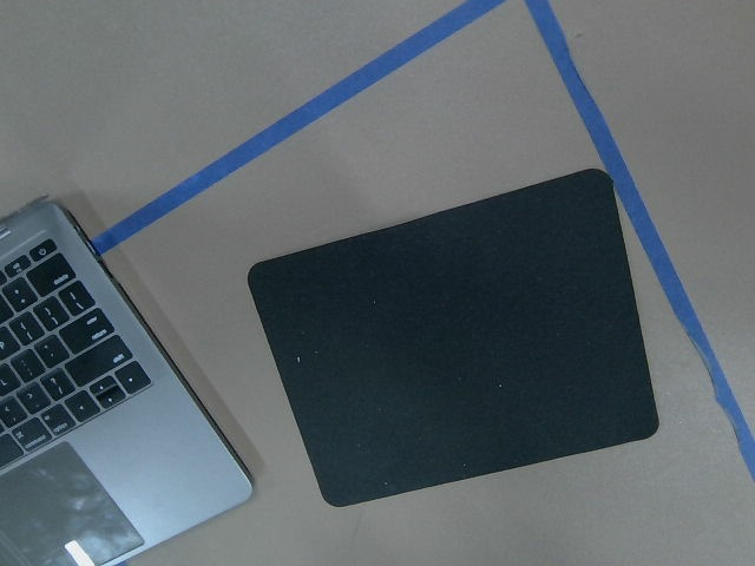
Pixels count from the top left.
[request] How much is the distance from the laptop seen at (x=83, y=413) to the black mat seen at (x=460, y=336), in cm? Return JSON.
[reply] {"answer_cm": 23.4}
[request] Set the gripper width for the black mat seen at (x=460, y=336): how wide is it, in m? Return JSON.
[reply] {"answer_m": 0.208}
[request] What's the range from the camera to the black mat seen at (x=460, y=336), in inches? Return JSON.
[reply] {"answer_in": 12.4}
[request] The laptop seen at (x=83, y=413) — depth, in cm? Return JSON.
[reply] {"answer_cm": 33.3}
